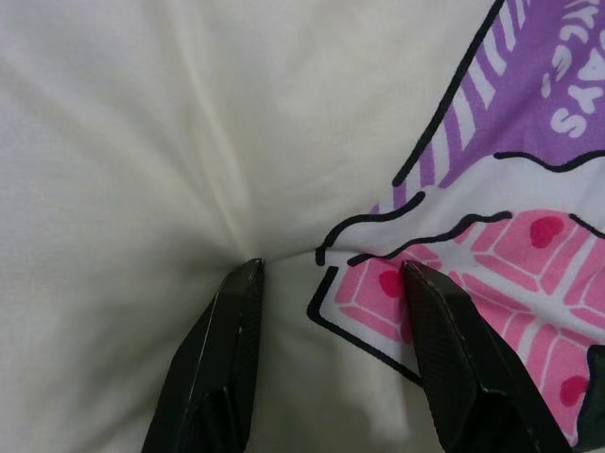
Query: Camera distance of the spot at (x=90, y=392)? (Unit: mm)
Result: 81 mm or so.
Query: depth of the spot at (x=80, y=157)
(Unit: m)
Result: The spot at (x=80, y=157) sits about 0.077 m away.
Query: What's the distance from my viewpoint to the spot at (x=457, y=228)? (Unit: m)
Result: Depth: 0.108 m.
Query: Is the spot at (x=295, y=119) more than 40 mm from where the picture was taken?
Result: yep
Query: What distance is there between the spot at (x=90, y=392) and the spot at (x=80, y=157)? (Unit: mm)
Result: About 50 mm apart.
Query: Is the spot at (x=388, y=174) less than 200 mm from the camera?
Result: yep
